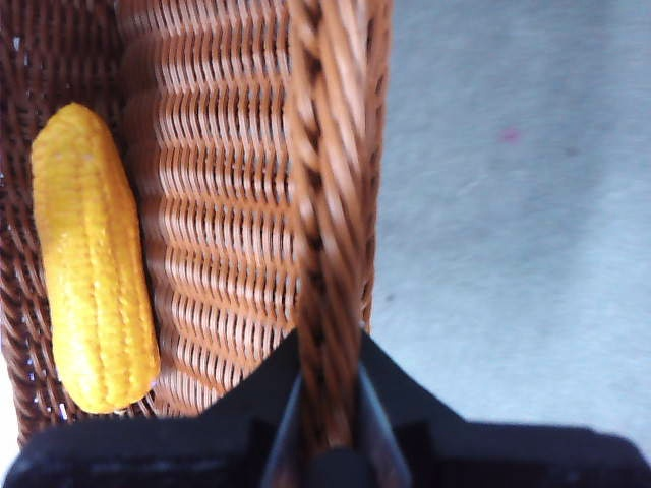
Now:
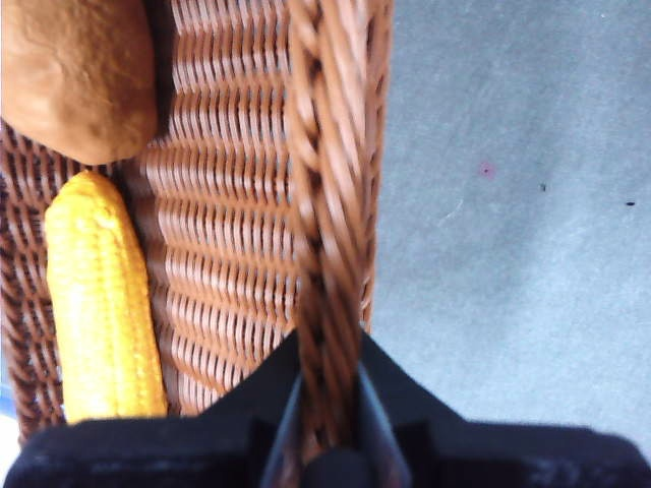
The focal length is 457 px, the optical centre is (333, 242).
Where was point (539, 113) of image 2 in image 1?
[566, 72]
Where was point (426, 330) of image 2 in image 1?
[450, 303]
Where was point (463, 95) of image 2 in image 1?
[483, 58]
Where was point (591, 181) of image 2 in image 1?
[624, 142]
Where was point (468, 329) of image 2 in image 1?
[493, 301]
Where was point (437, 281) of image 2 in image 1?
[460, 252]
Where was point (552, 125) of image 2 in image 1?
[580, 84]
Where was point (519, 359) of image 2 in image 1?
[547, 331]
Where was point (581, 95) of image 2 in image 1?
[611, 50]
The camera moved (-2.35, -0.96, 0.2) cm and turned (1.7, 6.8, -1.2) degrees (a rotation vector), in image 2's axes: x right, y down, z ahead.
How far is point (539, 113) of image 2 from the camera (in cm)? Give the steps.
Match in image 1: (566, 72)
Lens distortion: small
Without the rotation = (566, 72) rotated by (-1.7, -6.8, 1.2) degrees = (502, 99)
Disparity in x = 502 - 539 = -37 px
Pixels from centre = 502 - 333 = 169 px
Depth = (focal length * move right - pixels from centre * move ahead) / disparity = (457 * (-2.35) - 169 * 0.2) / (-37) = (-1073.95 - 33.8) / (-37) = -1107.75 / (-37) = 29.9 cm
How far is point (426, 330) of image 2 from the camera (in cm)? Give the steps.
Match in image 1: (450, 303)
Lens distortion: small
Without the rotation = (450, 303) rotated by (-1.7, -6.8, 1.2) degrees = (393, 317)
Disparity in x = 393 - 426 = -33 px
Pixels from centre = 393 - 333 = 60 px
Depth = (focal length * move right - pixels from centre * move ahead) / disparity = (457 * (-2.35) - 60 * 0.2) / (-33) = (-1073.95 - 12) / (-33) = -1085.95 / (-33) = 32.9 cm
